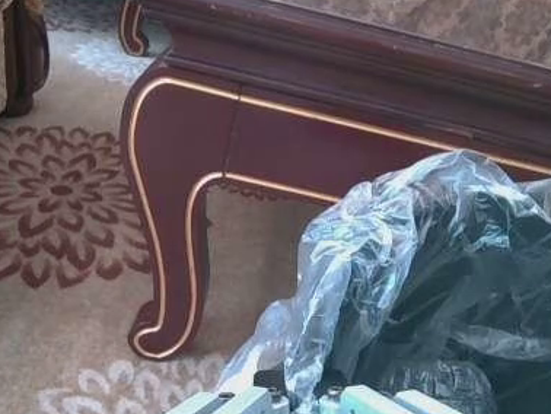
<question>Is the point at (111, 161) out past 300 cm from the camera? (yes/no)</question>
<answer>No</answer>
<question>is the point at (258, 111) further away than 110 cm from cam
(yes/no)</question>
<answer>No</answer>
<question>What's the depth to the point at (117, 112), in cm?</question>
<answer>145.2</answer>
<question>Which object has the greater depth, the point at (343, 40) or the point at (110, 273)?</question>
<answer>point at (110, 273)</answer>
